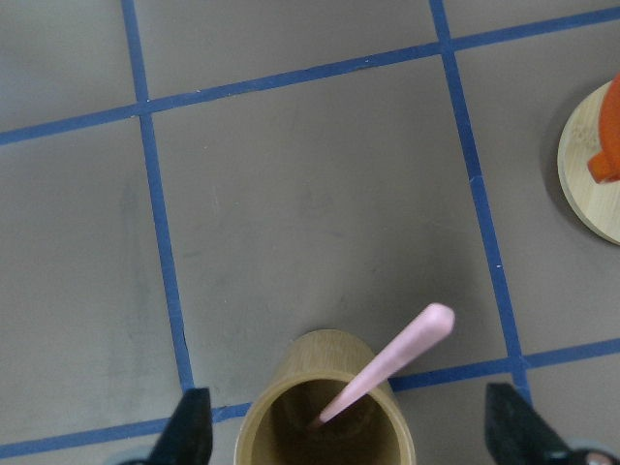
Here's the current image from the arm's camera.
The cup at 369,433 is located 6 inches from the end effector's fingertips.
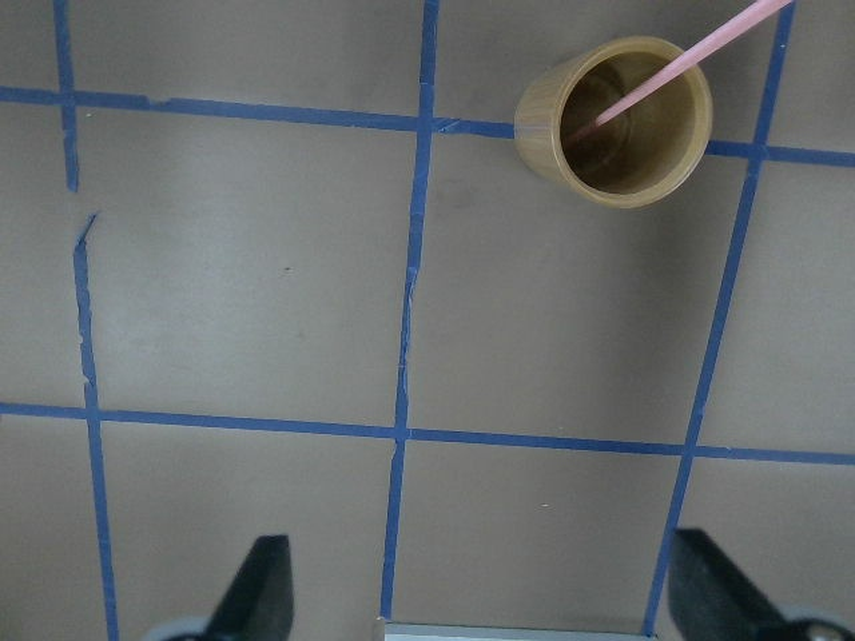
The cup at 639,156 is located 12 inches from the end effector's fingertips.
